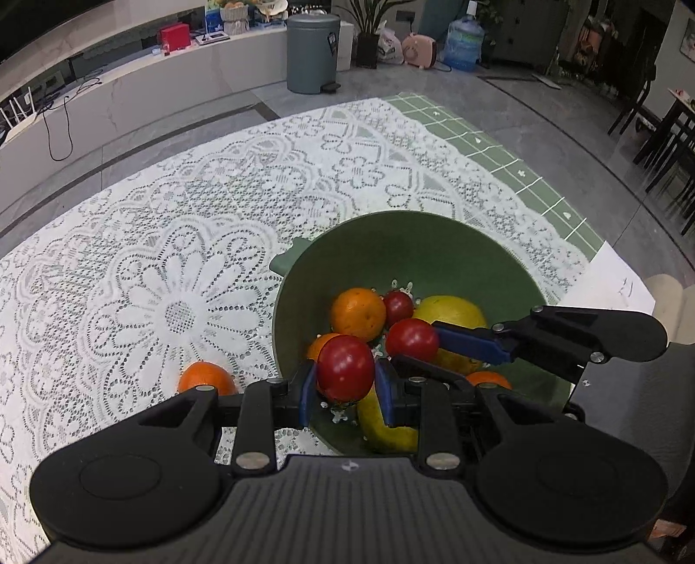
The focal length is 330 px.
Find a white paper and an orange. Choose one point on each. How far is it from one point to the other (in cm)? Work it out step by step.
White paper: at (609, 284), depth ≈ 33.9 cm
Orange: at (358, 312), depth ≈ 24.4 cm
Gap in the image plane ≈ 35.0 cm
Depth gap = 33.9 − 24.4 = 9.5 cm
Distance = √(gap in the image plane² + depth gap²) = √(35.0² + 9.5²) = 36.3 cm
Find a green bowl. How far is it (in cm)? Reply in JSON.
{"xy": [438, 253], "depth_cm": 26.8}
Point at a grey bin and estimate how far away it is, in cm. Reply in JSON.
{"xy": [312, 34], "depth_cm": 109.9}
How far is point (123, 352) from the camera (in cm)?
24.3
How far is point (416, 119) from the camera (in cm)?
49.8
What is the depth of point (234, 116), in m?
1.22
